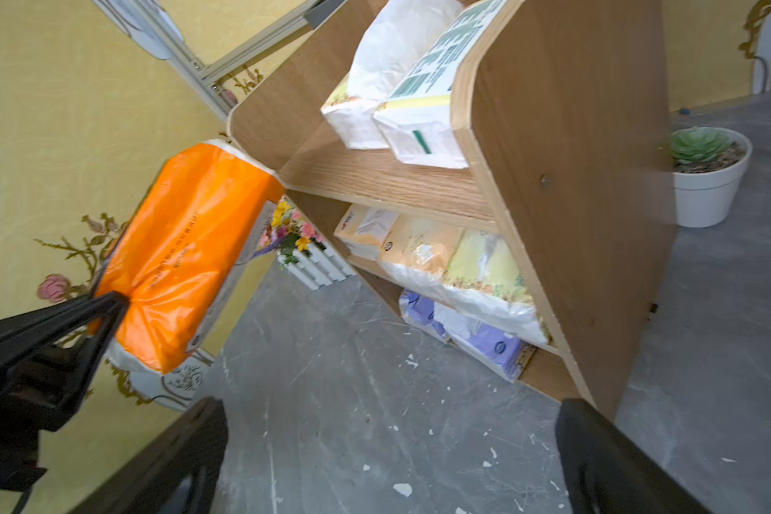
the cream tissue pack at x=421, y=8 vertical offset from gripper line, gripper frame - 0.098m up
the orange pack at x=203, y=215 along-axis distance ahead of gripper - 0.166m
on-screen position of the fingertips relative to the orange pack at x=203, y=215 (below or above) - below
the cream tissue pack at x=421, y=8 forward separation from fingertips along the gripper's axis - 0.268m
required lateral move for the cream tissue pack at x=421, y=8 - right
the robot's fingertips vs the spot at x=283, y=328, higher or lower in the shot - lower
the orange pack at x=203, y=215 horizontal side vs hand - left
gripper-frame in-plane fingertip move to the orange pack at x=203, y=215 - 0.134m left / 0.028m down
